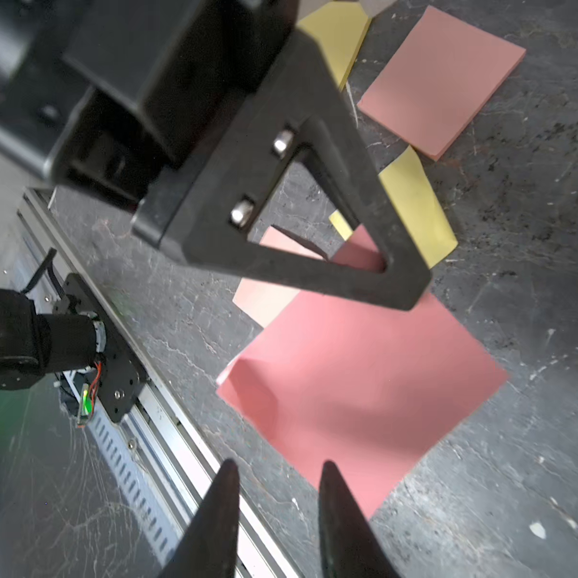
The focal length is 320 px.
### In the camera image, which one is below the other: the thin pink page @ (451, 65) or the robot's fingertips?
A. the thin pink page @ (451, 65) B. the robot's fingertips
B

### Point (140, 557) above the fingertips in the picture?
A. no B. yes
A

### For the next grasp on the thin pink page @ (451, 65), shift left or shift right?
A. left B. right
B

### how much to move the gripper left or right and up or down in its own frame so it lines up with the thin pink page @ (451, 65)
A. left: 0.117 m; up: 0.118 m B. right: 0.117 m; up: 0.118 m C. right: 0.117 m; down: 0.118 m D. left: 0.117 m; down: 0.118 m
B

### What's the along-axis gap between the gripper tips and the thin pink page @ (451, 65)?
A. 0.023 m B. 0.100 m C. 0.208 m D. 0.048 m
C

